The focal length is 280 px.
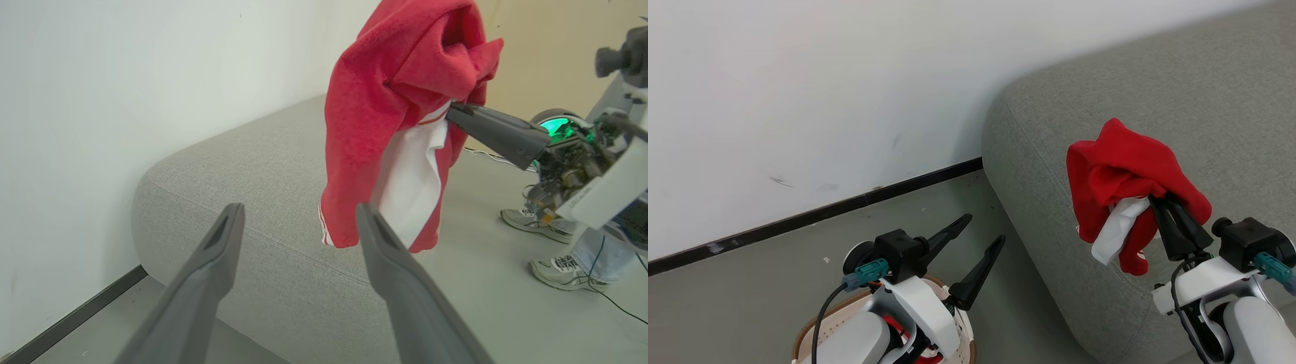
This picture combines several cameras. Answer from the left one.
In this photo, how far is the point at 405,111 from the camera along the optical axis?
17.5 cm

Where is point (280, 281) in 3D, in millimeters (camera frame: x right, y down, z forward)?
(-64, 144, 411)

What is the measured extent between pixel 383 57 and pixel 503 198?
59.13 inches

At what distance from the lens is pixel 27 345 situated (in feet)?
1.52

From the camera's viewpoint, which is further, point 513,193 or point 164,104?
point 513,193

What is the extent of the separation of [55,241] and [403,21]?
622 millimetres

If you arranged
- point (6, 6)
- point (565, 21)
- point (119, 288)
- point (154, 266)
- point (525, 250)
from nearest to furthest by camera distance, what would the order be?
point (6, 6)
point (154, 266)
point (119, 288)
point (525, 250)
point (565, 21)

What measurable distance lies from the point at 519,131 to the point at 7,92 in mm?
567

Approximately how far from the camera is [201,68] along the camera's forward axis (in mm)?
598

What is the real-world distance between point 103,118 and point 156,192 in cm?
15.4

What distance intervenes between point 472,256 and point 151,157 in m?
1.02

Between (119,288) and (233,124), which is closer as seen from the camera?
(119,288)

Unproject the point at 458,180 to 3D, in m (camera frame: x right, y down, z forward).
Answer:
(0.687, -0.009, 1.497)

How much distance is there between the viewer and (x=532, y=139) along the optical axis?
0.648 ft

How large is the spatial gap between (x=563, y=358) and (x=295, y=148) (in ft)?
2.77

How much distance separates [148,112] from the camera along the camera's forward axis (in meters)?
0.52

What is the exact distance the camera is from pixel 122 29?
419 millimetres

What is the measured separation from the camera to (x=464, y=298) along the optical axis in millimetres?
844

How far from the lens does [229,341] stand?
0.60m

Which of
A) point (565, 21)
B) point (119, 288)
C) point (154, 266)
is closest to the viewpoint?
point (154, 266)

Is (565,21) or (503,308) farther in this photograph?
(565,21)

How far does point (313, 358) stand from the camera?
17.36 inches

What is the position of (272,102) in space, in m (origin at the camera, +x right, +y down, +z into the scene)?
(-0.165, -0.256, 0.893)
